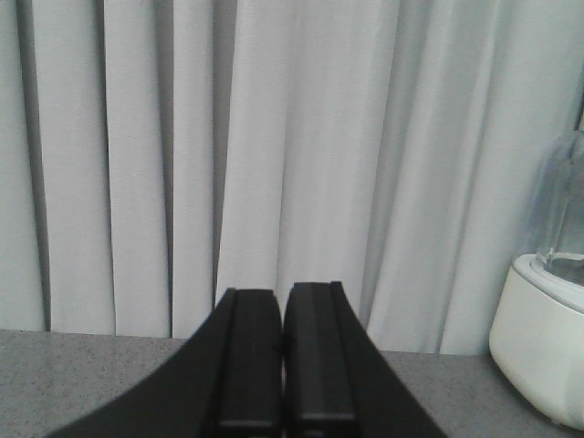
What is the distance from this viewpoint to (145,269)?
2.131 feet

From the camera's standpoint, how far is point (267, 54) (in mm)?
579

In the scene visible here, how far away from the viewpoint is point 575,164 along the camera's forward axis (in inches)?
21.90

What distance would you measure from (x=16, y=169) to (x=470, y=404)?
68.3 cm

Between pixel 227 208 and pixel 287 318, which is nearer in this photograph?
pixel 287 318

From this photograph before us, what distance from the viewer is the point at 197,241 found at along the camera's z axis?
2.107 ft

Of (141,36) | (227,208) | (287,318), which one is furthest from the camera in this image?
(227,208)

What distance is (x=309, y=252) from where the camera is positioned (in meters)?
0.680

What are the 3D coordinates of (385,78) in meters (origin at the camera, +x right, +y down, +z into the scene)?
(0.139, -0.163, 0.601)

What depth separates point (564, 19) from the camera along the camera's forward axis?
1.898 feet

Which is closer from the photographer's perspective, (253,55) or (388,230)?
(253,55)

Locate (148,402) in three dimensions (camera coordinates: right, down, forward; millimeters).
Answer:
(-20, 30, 68)

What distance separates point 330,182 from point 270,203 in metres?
0.091

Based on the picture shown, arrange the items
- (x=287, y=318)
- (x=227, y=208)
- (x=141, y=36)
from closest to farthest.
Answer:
(x=287, y=318) → (x=141, y=36) → (x=227, y=208)

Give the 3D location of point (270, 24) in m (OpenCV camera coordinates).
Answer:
(-0.013, -0.223, 0.568)

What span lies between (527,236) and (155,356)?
0.548 meters

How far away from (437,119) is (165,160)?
37.6 cm

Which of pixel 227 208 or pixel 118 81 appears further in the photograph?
pixel 227 208

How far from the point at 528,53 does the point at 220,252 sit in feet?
1.623

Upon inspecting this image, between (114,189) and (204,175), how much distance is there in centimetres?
12.2

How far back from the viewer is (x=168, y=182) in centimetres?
62.8

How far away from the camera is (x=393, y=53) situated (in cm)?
61.5

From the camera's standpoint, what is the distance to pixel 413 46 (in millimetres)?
607
